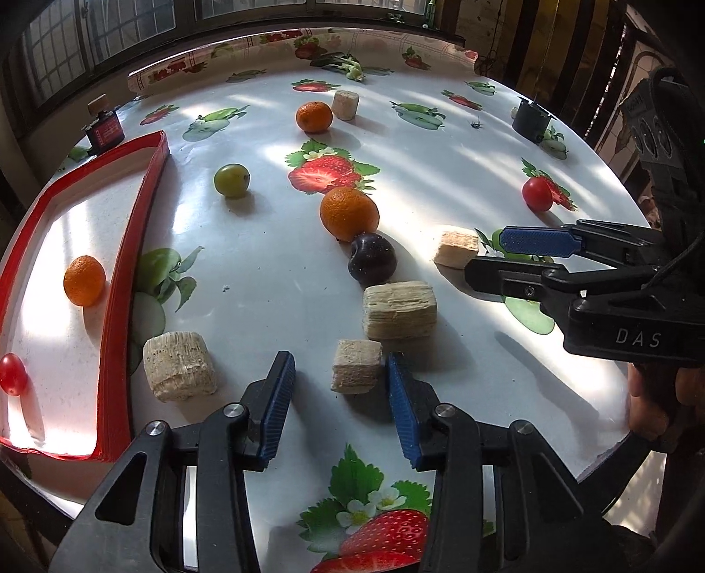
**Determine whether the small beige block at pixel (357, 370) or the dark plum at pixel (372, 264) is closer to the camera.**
The small beige block.

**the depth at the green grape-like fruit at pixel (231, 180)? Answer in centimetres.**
17.3 cm.

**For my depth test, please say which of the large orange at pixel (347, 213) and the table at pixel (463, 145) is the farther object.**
The table.

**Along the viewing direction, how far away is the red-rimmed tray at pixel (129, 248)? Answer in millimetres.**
135 mm.

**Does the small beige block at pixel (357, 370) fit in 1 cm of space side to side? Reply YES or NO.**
NO.

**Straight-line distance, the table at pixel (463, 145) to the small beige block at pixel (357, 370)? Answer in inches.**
11.1 in.

